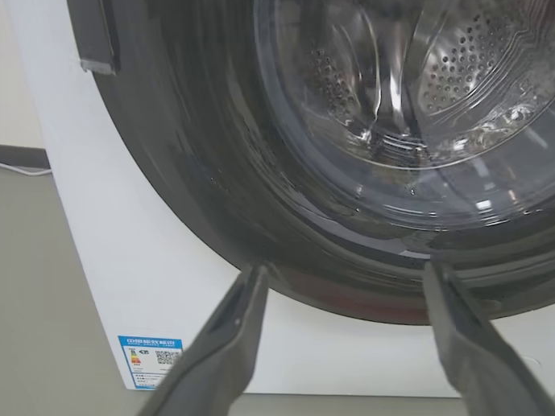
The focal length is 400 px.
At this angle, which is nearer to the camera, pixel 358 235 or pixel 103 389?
pixel 358 235

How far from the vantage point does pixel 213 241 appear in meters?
0.317

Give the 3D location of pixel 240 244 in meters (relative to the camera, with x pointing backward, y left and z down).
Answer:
(-0.316, 0.029, 0.029)

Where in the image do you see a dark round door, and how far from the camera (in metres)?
(402,142), 0.307 metres

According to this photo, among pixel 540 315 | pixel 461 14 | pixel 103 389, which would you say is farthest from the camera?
pixel 103 389

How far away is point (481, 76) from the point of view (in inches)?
10.96

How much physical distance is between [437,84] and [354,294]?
18.9 centimetres

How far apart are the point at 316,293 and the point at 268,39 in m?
0.205

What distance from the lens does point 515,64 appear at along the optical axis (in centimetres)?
27.1

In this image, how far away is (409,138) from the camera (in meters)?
0.306

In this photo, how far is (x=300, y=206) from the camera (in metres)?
0.309

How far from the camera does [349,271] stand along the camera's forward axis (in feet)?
1.072

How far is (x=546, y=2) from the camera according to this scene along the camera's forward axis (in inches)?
9.56

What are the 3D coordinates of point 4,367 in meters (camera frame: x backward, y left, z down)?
(-0.548, 0.346, 0.205)

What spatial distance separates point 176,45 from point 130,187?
0.396 feet

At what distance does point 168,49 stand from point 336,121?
0.407 feet

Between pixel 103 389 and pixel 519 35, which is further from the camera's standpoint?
pixel 103 389

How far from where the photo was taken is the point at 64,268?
0.694 metres
